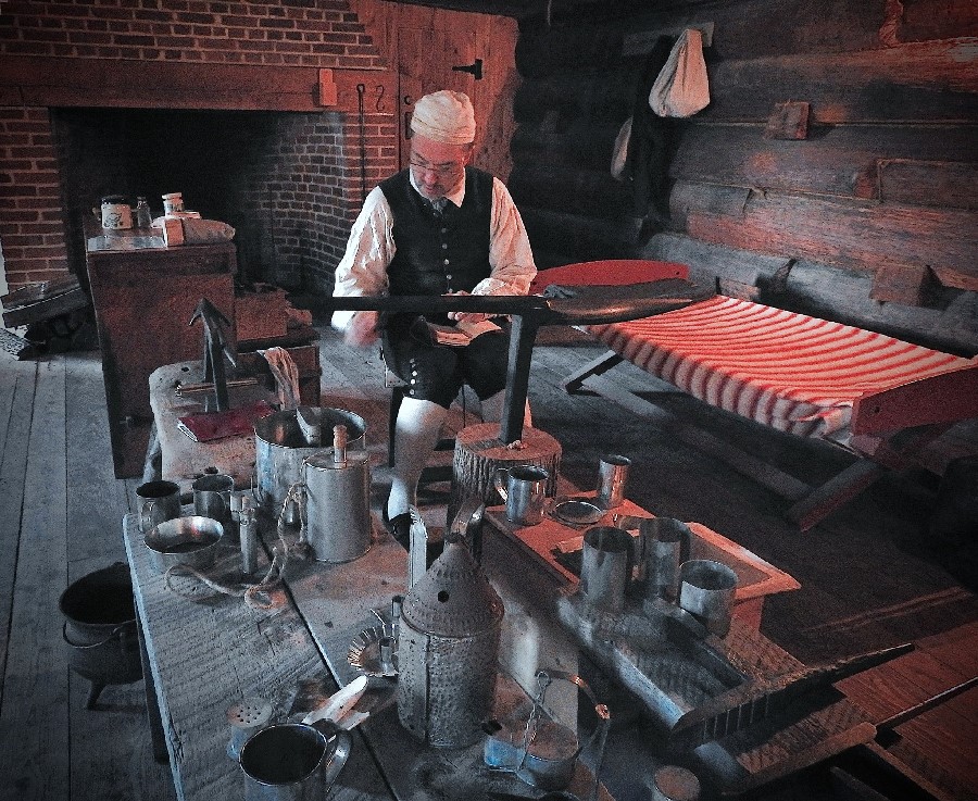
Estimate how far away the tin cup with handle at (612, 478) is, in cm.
188.8
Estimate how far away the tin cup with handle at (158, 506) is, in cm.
185.0
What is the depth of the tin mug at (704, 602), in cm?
136.6
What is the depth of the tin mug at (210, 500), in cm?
191.9
